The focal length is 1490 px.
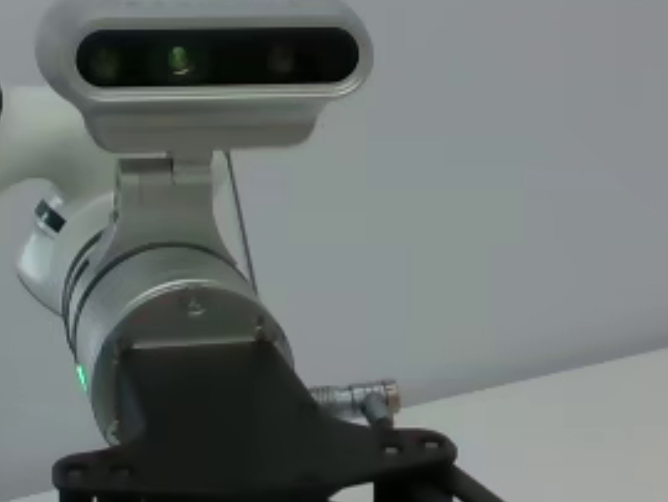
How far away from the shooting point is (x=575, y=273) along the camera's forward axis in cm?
93.9

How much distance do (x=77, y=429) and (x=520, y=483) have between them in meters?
0.270

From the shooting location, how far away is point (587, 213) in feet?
3.066

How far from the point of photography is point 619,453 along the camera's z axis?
791 millimetres

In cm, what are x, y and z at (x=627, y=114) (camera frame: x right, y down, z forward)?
(17.8, -8.3, 92.9)

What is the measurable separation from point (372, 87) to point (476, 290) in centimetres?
14.2

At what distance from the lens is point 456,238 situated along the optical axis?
919 millimetres

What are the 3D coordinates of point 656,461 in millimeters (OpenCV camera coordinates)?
(161, 105, 771)

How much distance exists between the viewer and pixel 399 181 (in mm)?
905

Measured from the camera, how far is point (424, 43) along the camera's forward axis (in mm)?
893

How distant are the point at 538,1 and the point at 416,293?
19.0 cm

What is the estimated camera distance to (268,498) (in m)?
0.342

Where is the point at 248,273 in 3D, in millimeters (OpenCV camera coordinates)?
(-51, 13, 895)

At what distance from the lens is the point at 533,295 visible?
93.5 centimetres

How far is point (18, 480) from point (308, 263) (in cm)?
21.5

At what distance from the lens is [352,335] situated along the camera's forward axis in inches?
36.01

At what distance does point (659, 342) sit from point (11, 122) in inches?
20.63

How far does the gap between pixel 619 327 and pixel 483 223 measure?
11.1 centimetres
